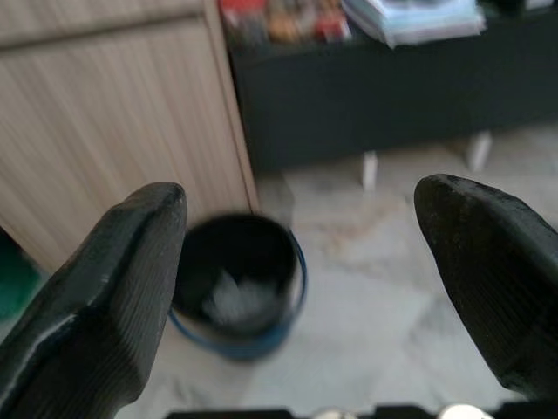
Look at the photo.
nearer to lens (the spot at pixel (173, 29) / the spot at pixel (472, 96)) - the spot at pixel (173, 29)
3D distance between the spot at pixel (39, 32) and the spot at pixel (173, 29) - 20.0 cm
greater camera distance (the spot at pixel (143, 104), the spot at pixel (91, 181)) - the spot at pixel (91, 181)
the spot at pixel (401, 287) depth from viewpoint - 92.3 cm
